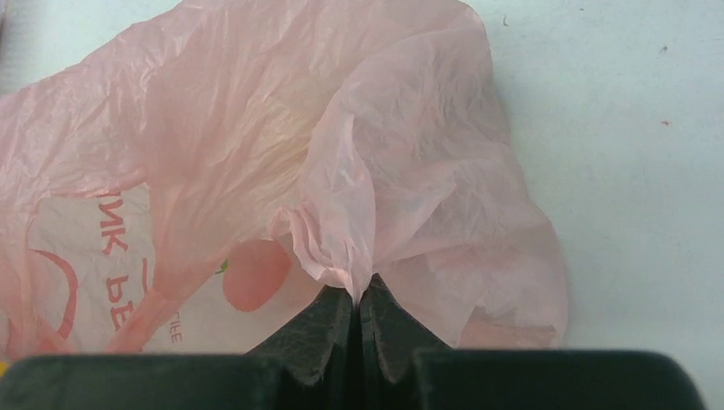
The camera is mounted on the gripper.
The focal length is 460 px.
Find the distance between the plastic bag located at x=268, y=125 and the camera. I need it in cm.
23.6 centimetres
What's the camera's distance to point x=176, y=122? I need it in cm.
23.0 centimetres
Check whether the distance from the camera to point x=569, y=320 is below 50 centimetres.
Yep
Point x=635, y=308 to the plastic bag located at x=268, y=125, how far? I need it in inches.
10.2 inches
